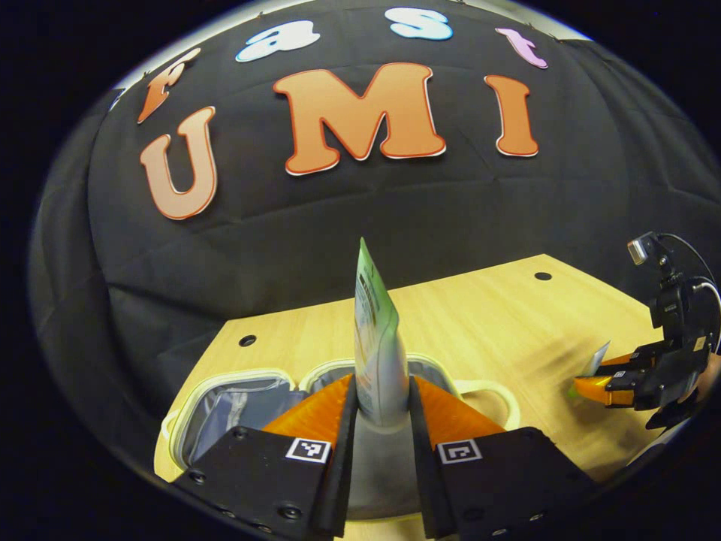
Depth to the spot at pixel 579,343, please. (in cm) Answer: around 29.2 centimeters
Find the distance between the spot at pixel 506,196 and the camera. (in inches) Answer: around 21.6 inches
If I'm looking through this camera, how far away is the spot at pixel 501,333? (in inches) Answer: around 15.8 inches
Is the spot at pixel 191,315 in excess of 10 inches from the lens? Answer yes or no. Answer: yes
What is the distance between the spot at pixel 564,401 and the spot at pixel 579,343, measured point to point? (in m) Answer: around 0.157 meters
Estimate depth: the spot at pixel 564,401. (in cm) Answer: around 20.6 centimeters
